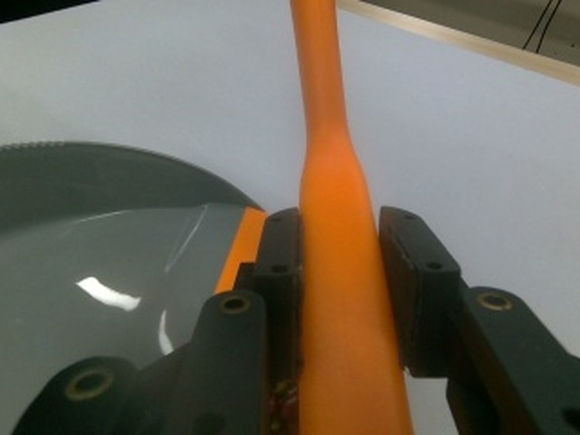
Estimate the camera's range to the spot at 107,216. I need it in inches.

Roughly 7.5 in

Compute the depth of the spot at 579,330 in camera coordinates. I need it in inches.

Roughly 6.3 in

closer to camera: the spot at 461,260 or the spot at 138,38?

The spot at 461,260

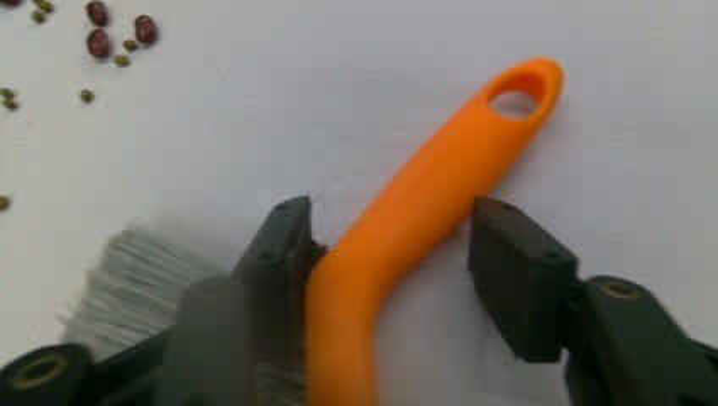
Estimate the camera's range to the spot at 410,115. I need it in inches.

Roughly 5.4 in

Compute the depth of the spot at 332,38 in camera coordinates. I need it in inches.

Roughly 6.1 in

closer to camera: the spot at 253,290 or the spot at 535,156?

The spot at 253,290

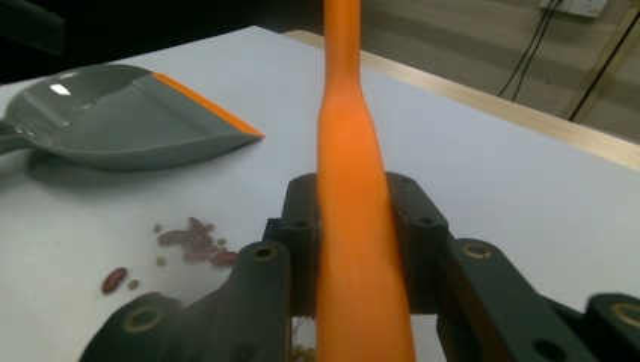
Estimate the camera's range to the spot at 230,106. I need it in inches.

Roughly 13.0 in

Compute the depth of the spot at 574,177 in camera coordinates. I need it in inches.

Roughly 10.6 in

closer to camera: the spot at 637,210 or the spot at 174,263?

The spot at 174,263

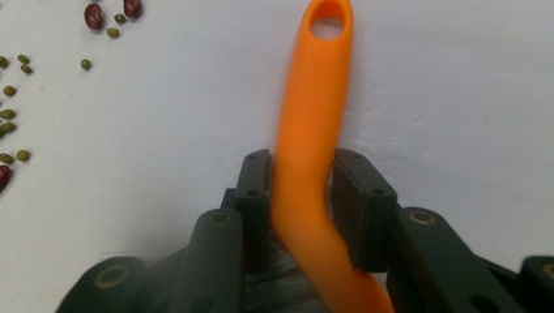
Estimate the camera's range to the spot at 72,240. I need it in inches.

Roughly 4.3 in

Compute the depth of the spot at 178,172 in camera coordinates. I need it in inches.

Roughly 4.5 in

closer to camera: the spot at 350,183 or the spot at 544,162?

The spot at 350,183

